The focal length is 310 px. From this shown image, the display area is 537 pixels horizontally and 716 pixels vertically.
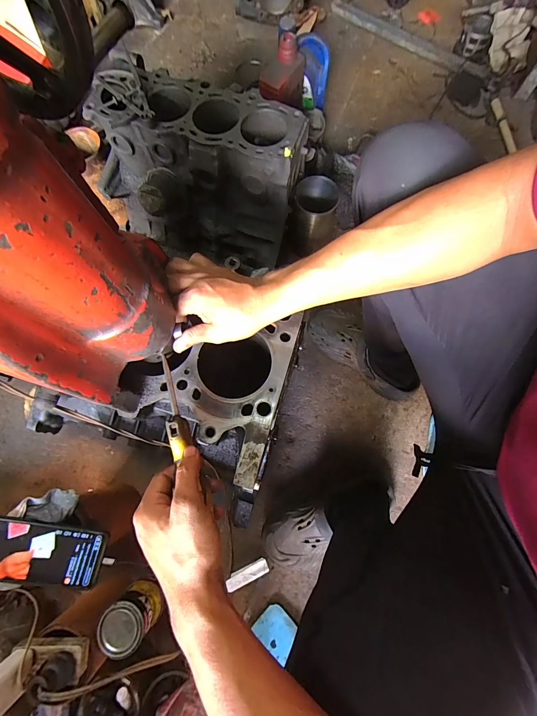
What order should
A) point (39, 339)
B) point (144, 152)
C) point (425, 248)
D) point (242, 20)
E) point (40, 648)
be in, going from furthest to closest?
point (242, 20), point (144, 152), point (40, 648), point (425, 248), point (39, 339)

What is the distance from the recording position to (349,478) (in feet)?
2.041

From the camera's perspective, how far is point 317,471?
0.635 metres

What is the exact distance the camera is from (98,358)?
0.896ft

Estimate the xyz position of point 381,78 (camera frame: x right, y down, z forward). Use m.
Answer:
(0.342, -0.847, 0.924)

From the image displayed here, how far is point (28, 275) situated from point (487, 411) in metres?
0.442

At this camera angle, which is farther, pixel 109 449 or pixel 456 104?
pixel 456 104

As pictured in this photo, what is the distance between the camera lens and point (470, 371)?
36.5cm

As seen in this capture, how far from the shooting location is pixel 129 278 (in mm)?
240

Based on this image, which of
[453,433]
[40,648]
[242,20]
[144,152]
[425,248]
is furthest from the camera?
[242,20]

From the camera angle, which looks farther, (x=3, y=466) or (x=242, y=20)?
(x=242, y=20)

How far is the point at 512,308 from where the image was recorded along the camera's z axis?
32.8 centimetres

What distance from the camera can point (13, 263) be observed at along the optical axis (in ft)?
0.522

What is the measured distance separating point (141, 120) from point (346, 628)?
79.6cm

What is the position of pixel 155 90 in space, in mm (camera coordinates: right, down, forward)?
(-215, -509, 582)

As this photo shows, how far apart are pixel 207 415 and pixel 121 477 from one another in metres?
0.418

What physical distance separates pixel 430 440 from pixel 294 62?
36.87 inches

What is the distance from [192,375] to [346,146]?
888 mm

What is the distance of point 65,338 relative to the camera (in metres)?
0.231

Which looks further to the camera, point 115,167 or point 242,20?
point 242,20

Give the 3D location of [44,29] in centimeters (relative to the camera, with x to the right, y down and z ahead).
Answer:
(-69.8, -102.5, 95.2)

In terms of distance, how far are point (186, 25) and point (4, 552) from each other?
5.094ft

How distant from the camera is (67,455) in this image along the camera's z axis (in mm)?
672
